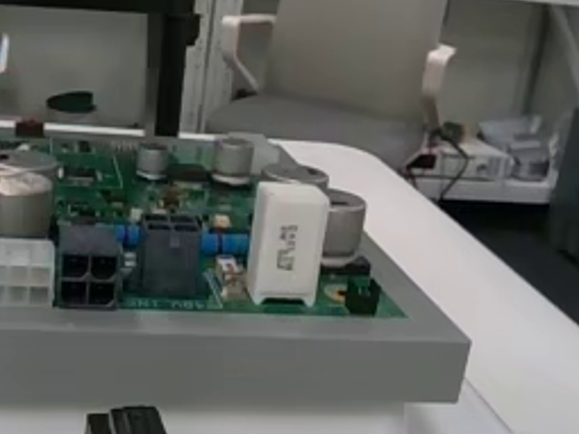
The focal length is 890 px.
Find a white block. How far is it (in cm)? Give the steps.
Position in the image: (289, 230)
Endpoints: (278, 299), (295, 185)
Apparent span = sqrt((295 - 278)^2 + (299 - 185)^2) = 115 px
Actual span: about 2.5 cm
Depth = focal length * actual span / apparent span = 890 * 2.5 / 115 = 19.3 cm
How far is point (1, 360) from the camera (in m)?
0.173
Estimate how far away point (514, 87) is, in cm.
325.6
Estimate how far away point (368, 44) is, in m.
2.124
